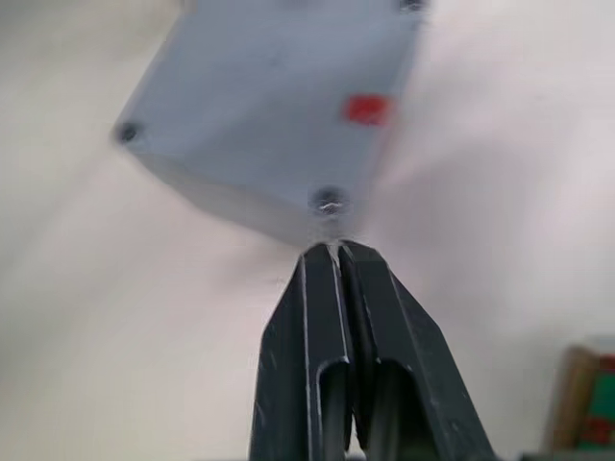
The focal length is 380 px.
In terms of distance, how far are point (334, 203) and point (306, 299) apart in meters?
0.04

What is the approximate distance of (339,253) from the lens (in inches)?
3.30

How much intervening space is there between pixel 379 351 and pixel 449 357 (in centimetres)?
1.2

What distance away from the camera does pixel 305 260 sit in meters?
0.08

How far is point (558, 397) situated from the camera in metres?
0.14

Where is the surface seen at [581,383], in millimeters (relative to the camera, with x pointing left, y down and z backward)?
(-100, 57, -135)

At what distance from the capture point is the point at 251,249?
5.36 inches

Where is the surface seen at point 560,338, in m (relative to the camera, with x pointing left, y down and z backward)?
(-0.097, 0.042, -0.142)

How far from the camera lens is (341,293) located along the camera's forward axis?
0.228ft

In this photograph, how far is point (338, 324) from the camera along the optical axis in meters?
0.06

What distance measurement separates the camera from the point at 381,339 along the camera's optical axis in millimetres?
61

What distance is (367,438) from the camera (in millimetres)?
65

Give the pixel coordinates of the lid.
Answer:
[268, 96]
